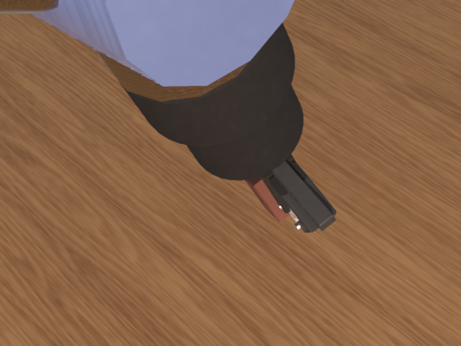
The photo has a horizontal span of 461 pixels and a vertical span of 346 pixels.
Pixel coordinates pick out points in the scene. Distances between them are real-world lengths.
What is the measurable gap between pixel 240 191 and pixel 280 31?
0.344 meters

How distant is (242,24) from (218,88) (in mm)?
52

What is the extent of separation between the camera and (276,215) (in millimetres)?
522

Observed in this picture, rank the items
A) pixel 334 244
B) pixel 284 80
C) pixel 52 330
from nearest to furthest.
pixel 284 80, pixel 52 330, pixel 334 244

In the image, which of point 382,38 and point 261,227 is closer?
point 261,227

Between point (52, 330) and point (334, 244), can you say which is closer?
point (52, 330)

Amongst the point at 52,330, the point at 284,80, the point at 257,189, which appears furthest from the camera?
the point at 52,330

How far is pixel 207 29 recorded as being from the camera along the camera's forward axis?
33.5 centimetres

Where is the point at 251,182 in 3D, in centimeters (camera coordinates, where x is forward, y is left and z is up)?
(52.0, -1.1, -0.5)

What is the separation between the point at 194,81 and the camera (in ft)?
1.122

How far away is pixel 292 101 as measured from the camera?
45.7 cm

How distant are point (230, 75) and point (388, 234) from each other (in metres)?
0.344

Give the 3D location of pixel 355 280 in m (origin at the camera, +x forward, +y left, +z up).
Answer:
(0.671, -0.082, -0.071)

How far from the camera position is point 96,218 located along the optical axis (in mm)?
732

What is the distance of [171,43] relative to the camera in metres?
0.326

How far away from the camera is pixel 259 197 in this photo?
0.525 m

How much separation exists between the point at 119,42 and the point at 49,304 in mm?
387

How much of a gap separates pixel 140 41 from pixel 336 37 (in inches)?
24.46

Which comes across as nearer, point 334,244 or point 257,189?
point 257,189

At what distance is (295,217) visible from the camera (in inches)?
19.74

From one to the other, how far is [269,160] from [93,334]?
0.235 metres

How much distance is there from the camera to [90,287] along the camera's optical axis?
0.676 m

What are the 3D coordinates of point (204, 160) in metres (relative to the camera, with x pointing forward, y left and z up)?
(0.463, 0.012, 0.006)
